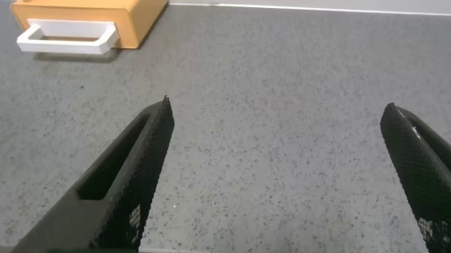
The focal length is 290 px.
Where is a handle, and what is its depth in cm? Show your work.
Location: (44, 27)
Edge pixels: (21, 35), (118, 38)
Apparent size = sqrt((118 - 21)**2 + (38 - 35)**2) = 97 px
Physical size ~ 15.4 cm
Depth = focal length * physical size / apparent size = 290 * 15.4 / 97 = 46.0 cm
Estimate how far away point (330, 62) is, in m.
0.496
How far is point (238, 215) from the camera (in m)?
0.295
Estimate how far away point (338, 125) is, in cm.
38.8
